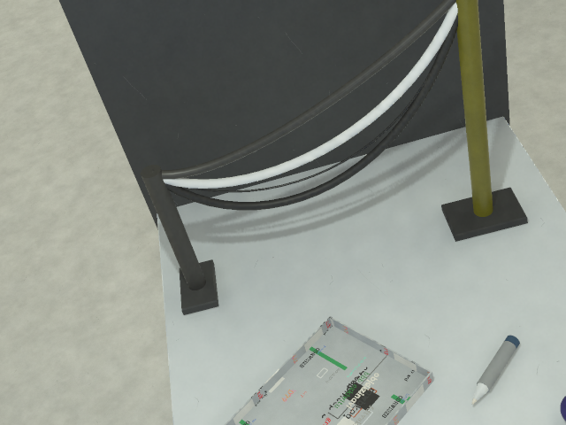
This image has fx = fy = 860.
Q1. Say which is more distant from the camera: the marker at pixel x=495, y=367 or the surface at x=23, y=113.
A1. The surface at x=23, y=113

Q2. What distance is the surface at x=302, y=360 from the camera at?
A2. ~1.2 m

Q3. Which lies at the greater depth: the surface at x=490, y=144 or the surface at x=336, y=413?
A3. The surface at x=490, y=144

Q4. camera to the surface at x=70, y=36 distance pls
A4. ~4.1 m

